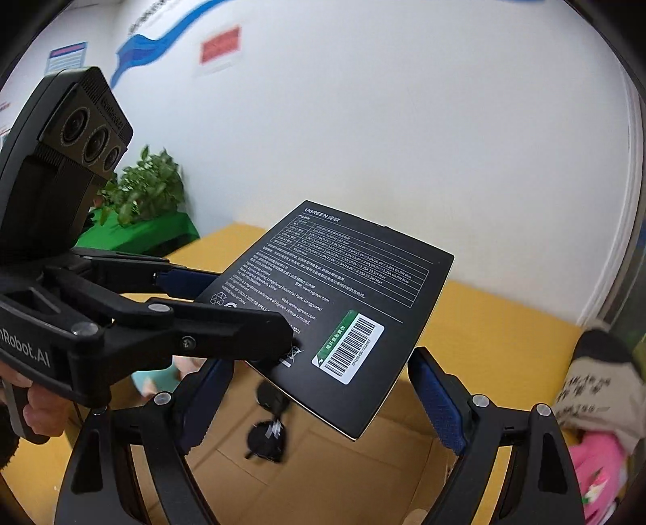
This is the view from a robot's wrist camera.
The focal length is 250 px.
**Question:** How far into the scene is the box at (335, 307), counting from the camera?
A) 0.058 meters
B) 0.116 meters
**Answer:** B)

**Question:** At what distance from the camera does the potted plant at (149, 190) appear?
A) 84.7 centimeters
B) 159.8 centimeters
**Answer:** A)

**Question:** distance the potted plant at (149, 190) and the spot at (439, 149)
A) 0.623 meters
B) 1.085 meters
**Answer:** B)

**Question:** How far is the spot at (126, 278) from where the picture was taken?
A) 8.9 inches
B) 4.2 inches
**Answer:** B)

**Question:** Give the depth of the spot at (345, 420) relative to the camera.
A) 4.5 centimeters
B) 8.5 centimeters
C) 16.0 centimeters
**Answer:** B)

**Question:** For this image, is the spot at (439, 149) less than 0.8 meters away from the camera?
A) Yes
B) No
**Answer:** A)

